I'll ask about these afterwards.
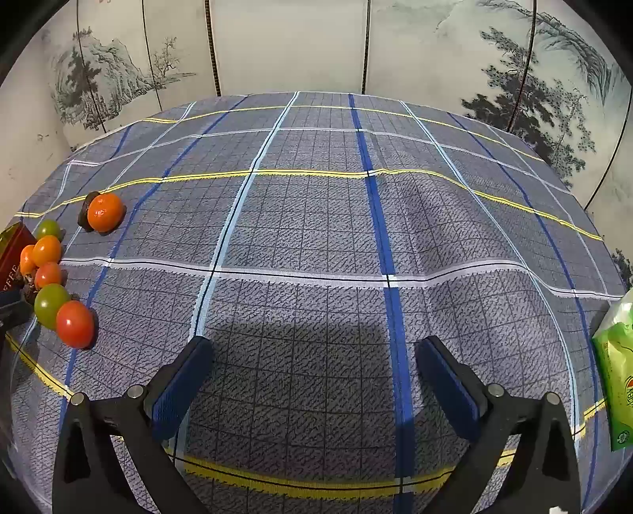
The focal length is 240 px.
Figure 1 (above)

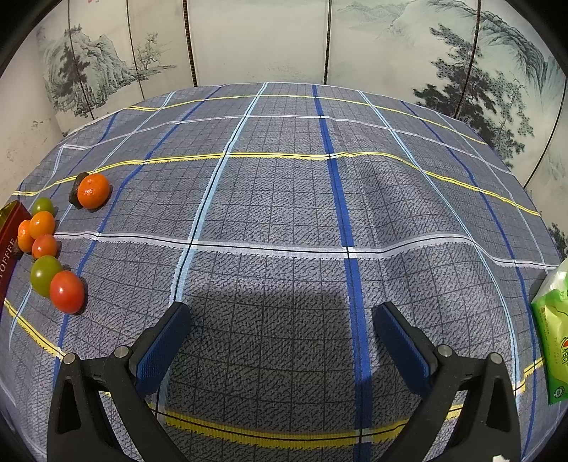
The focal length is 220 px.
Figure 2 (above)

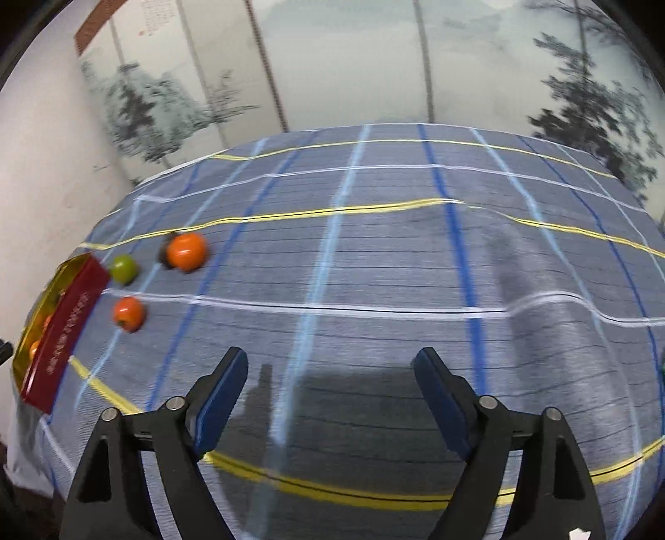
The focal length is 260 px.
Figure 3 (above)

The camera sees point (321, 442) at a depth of 11 cm.
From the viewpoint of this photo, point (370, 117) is 69 cm away.
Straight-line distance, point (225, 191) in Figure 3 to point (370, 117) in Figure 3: 59 cm.
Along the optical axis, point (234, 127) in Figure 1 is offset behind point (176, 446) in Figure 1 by 20 cm.
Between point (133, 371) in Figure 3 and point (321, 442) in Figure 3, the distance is 17 cm.
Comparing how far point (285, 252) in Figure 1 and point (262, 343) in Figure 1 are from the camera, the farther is point (285, 252) in Figure 1.
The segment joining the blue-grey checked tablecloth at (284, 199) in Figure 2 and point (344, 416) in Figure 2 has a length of 15 cm.
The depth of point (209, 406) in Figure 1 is 9 cm.
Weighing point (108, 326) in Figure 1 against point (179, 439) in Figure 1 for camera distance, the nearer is point (179, 439) in Figure 1.
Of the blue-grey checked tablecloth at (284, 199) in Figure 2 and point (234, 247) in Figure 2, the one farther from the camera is the blue-grey checked tablecloth at (284, 199) in Figure 2.
